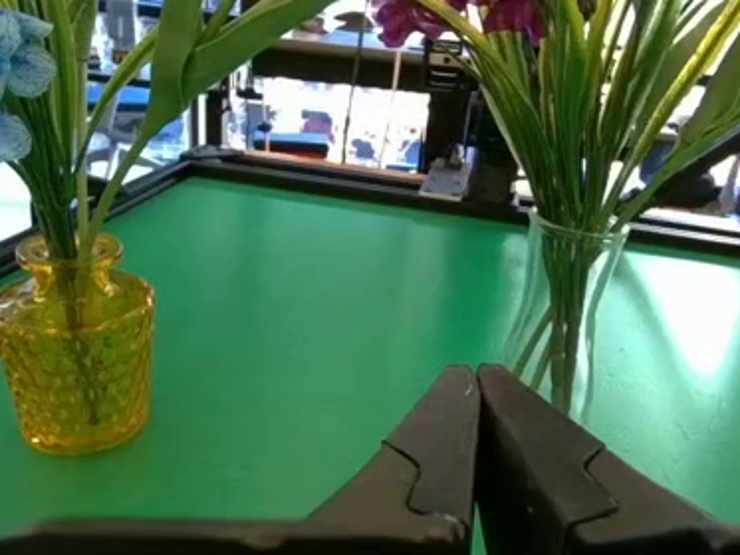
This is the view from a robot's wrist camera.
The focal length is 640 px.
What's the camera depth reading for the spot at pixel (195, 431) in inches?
It's about 14.4 inches away.
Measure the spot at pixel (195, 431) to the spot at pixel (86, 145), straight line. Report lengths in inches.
The distance is about 6.5 inches.
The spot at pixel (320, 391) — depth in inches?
16.1 inches from the camera.
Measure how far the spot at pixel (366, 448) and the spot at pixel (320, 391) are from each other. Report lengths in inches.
They're about 2.4 inches apart.
